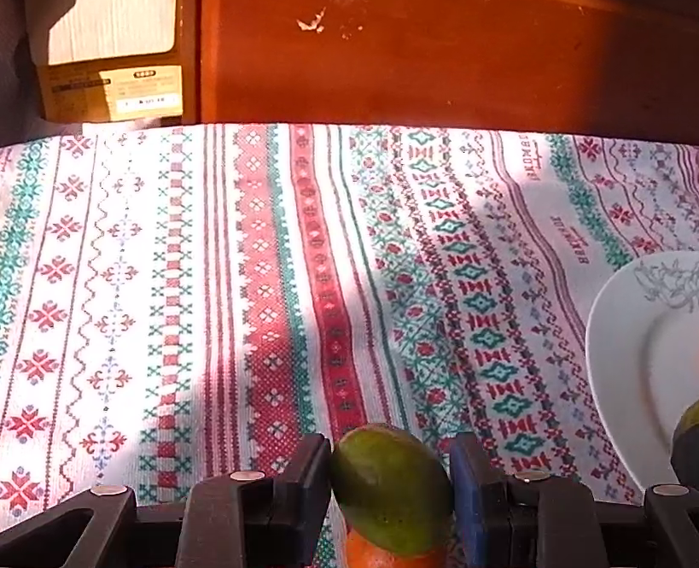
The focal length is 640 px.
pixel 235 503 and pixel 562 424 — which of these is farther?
pixel 562 424

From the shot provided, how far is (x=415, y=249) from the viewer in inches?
12.19

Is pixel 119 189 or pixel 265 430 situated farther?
pixel 119 189

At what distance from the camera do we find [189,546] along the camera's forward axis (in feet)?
0.26

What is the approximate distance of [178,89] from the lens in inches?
19.60

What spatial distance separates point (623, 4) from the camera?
33.2 cm

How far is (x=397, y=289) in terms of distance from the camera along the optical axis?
28.8 cm

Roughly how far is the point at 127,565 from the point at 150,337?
180 mm

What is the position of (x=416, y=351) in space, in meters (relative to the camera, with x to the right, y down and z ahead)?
(0.028, 0.028, 0.263)

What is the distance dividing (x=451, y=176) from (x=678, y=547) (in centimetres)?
30.0

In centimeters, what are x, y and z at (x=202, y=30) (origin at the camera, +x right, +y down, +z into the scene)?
(-8.5, -14.3, 33.6)

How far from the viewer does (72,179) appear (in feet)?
1.03

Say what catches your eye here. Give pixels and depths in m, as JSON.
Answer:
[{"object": "green mango", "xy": [390, 496], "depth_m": 0.133}]

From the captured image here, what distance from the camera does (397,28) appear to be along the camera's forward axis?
340 millimetres

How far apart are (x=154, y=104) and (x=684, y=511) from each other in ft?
1.67

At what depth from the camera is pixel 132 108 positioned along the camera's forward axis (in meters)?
0.50

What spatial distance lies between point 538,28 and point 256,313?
9.18 inches
